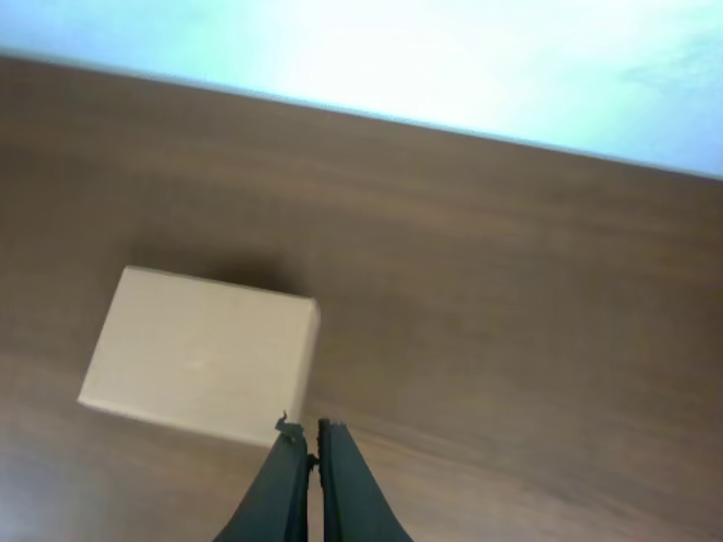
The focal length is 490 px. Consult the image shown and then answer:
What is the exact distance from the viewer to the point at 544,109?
61.6cm

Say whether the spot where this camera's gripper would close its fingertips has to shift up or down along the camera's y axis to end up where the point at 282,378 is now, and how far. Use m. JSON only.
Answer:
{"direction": "down", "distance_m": 0.064}

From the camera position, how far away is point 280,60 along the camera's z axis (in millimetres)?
620

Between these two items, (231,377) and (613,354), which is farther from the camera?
(613,354)

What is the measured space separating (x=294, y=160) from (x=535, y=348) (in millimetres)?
381

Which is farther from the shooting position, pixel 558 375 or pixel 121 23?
pixel 121 23

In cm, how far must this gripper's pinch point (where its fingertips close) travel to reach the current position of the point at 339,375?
46.5

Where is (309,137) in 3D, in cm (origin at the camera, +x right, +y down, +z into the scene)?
(-7.3, -18.4, 66.8)

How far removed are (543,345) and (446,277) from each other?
13.1 centimetres

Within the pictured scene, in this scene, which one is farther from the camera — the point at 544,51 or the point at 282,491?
the point at 544,51

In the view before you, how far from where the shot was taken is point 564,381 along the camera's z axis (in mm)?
561

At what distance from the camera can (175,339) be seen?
453 mm

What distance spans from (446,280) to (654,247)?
0.258 m

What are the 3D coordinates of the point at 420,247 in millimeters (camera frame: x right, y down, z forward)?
(72, -29, 614)

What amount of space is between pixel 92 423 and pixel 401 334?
362mm

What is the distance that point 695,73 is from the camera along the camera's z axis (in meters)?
0.529

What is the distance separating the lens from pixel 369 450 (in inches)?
20.61

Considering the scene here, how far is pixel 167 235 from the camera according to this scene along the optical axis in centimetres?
60.6

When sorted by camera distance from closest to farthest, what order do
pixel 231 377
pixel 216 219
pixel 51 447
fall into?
pixel 231 377
pixel 51 447
pixel 216 219

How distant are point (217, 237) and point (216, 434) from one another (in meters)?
0.270

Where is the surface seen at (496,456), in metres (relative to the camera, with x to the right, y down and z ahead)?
(0.140, 0.195, 0.528)

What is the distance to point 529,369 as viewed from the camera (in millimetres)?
564

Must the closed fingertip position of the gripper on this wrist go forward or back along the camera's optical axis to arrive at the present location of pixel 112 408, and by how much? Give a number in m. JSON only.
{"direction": "forward", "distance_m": 0.334}

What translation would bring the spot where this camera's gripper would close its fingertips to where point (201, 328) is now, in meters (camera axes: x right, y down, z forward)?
(-0.145, 0.021, 0.363)

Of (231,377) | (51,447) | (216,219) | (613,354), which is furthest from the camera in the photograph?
(216,219)

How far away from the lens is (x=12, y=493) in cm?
48.9

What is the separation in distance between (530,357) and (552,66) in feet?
1.060
